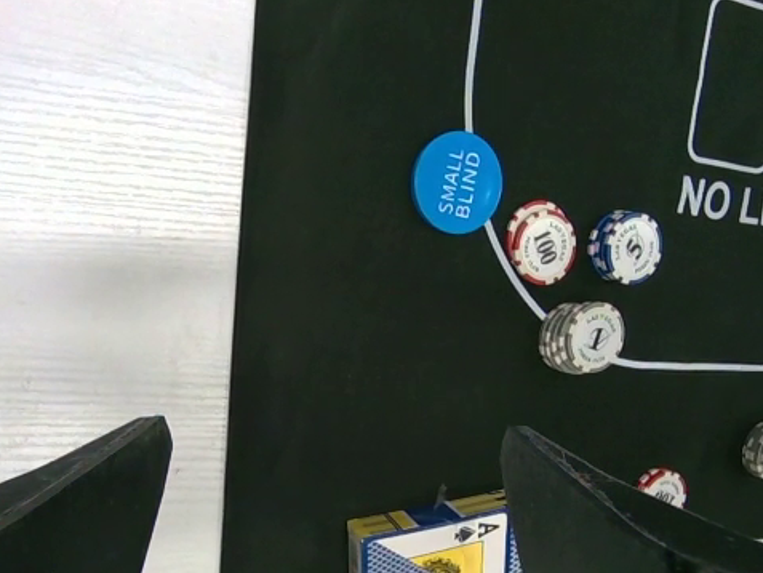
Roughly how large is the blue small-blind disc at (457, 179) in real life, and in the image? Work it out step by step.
Physical size ≈ 5.0 cm
Edge pixels: (457, 132), (457, 234)
Size in the image = 234 - 132 = 102 px
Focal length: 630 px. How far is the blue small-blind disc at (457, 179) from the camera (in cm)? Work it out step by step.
Depth = focal length * physical size / size in the image = 630 * 5.0 / 102 = 30.9 cm
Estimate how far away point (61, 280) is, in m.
0.263
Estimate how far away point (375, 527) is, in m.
0.328
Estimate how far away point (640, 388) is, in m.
0.392
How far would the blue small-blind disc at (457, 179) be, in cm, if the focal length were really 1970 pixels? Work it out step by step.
Depth = focal length * physical size / size in the image = 1970 * 5.0 / 102 = 96.6 cm
